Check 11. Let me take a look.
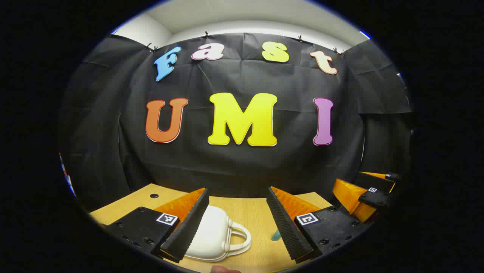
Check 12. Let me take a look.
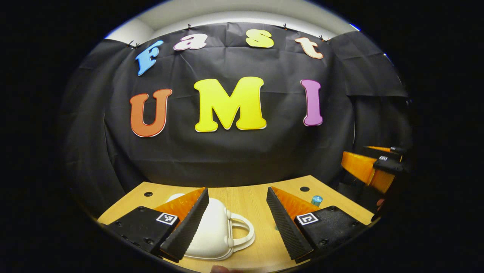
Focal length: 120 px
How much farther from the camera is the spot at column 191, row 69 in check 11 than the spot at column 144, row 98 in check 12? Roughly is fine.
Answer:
10 cm
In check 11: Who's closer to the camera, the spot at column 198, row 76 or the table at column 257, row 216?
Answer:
the table at column 257, row 216
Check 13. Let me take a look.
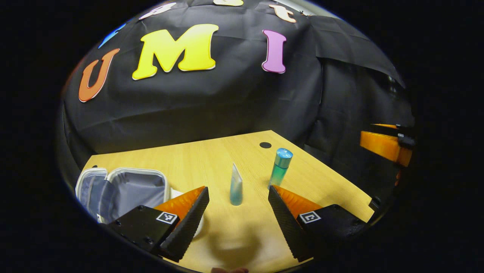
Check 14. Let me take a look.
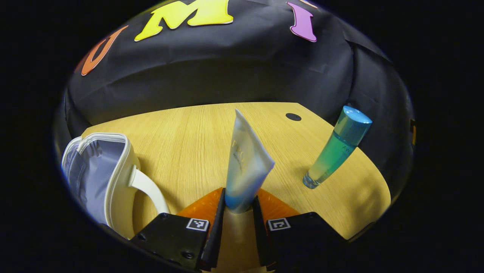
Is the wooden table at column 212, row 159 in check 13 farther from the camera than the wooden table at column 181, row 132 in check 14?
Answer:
yes
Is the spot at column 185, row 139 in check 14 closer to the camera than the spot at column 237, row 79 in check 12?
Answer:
yes
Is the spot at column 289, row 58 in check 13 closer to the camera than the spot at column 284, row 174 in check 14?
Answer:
no
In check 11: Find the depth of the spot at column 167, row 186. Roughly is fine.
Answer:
~56 cm
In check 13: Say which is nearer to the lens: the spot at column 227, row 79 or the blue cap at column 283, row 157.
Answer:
the blue cap at column 283, row 157
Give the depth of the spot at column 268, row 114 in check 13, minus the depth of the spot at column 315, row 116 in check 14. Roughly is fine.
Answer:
23 cm
